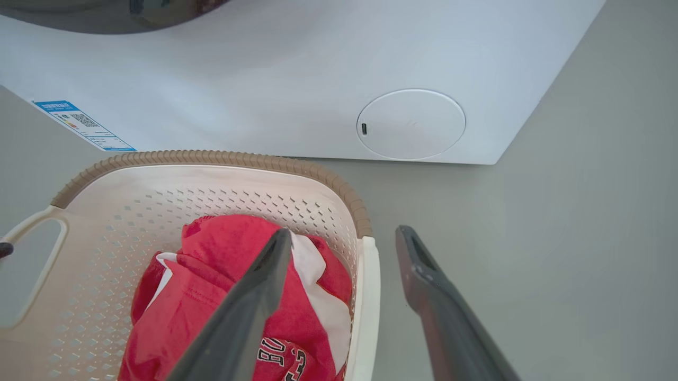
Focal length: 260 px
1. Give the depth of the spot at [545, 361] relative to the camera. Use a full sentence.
The z-distance from the camera to the spot at [545, 361] is 242 millimetres.
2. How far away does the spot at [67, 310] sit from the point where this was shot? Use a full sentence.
The z-distance from the camera to the spot at [67, 310] is 210 millimetres.
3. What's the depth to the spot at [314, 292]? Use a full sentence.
From the viewpoint of this photo, the spot at [314, 292] is 229 millimetres away.
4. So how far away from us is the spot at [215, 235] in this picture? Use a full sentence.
In camera coordinates, the spot at [215, 235] has a depth of 242 millimetres.
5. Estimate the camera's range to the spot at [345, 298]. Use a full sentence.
The camera sees the spot at [345, 298] at a depth of 239 millimetres.
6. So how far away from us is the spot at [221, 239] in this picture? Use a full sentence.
Relative to the camera, the spot at [221, 239] sits at a depth of 242 millimetres.
